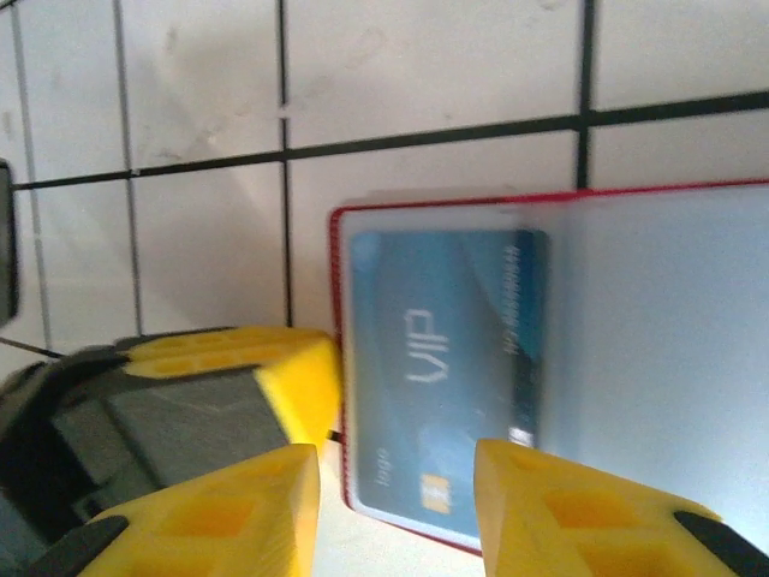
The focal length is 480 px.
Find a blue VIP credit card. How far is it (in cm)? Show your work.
Pixel: (447, 303)
Edges: (444, 536), (447, 231)
Span in pixels = sqrt((447 - 444)^2 + (536 - 231)^2) = 305 px
True span: about 8.8 cm
Distance from the camera = focal length * true span / span in pixels = 480 * 8.8 / 305 = 13.8 cm
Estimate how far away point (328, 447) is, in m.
0.173
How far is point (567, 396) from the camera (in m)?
0.115
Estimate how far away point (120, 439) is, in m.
0.114
